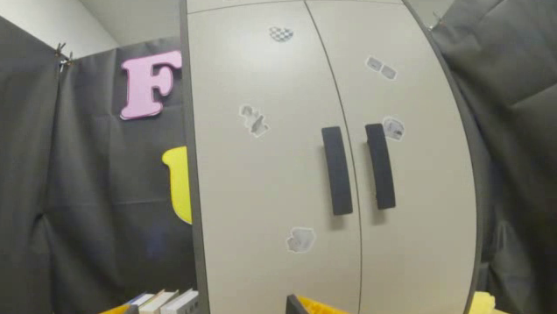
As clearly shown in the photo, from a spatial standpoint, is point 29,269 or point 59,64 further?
point 59,64

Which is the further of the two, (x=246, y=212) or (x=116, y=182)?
(x=116, y=182)

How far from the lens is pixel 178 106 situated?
108.4 cm

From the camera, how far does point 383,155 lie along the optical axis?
1.443ft

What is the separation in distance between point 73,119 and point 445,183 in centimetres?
131.3

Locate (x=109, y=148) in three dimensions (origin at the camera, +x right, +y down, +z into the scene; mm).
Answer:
(-668, -44, 974)

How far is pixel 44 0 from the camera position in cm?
116.6

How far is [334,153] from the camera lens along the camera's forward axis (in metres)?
0.43

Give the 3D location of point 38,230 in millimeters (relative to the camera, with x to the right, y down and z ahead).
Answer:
(-894, 321, 738)

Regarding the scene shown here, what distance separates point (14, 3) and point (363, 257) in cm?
214.1

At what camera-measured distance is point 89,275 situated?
2.743ft

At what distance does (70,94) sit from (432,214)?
1.41 metres

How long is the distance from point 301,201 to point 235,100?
0.743 feet

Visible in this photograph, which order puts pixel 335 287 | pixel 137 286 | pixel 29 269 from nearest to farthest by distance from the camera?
pixel 335 287, pixel 29 269, pixel 137 286

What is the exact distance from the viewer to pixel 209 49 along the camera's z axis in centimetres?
50.5

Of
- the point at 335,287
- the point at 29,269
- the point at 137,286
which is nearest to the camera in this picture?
the point at 335,287

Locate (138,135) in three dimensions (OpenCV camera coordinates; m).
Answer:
(-0.553, -0.103, 1.015)

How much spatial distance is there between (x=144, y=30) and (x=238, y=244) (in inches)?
114.50

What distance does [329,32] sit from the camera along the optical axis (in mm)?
520

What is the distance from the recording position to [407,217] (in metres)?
0.45

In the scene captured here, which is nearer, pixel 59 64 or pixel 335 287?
pixel 335 287

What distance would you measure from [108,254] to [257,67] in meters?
0.96

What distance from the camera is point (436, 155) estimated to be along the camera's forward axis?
0.47 meters
